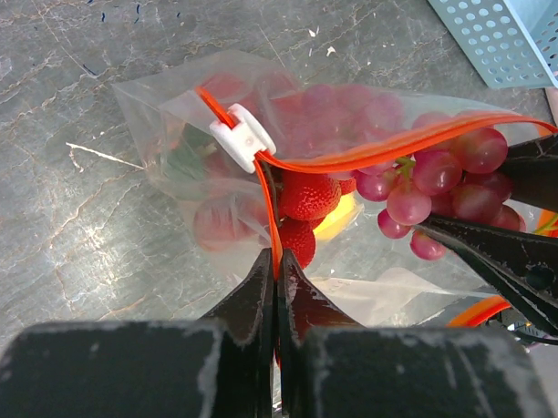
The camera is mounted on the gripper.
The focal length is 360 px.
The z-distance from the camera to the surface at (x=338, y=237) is 394 millimeters.
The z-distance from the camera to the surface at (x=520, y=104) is 459 millimeters.
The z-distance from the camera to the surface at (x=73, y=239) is 300 millimeters.
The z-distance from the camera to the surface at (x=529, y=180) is 140 millimeters.
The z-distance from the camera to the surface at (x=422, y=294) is 458 millimeters.
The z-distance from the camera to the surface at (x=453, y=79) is 413 millimeters.
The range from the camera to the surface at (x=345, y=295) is 411 millimeters.
